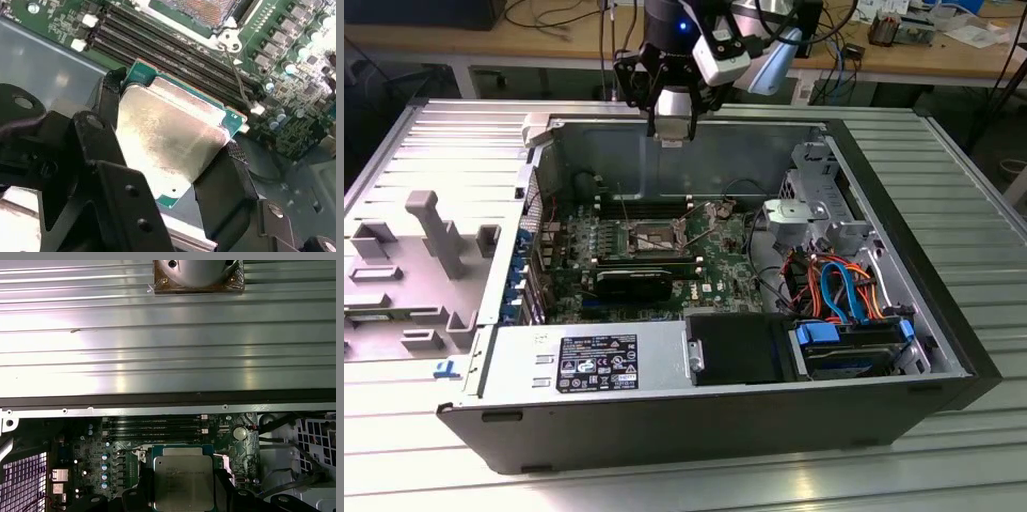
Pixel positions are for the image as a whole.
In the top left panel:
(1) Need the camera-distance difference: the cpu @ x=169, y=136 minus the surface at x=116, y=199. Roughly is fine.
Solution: About 7 cm.
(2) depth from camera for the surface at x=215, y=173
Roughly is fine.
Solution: About 15 cm.
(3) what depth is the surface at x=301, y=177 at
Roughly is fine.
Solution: About 32 cm.
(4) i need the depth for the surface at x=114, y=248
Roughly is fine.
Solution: About 7 cm.
